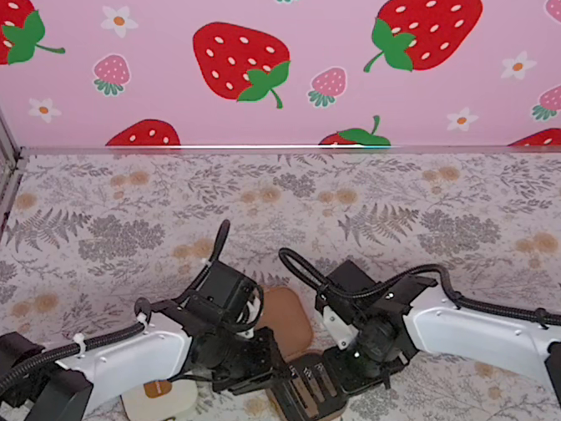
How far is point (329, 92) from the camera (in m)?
1.168
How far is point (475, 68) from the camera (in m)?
1.123
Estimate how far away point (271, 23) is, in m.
1.055
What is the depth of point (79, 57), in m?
1.103
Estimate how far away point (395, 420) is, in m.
0.887
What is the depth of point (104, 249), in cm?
108.1
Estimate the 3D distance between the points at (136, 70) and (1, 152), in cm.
34.5
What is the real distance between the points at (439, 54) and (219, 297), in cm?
64.6
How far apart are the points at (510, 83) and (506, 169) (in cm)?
16.9
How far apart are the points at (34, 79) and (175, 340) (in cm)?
70.9
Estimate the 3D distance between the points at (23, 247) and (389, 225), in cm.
65.9
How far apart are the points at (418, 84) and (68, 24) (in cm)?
64.2
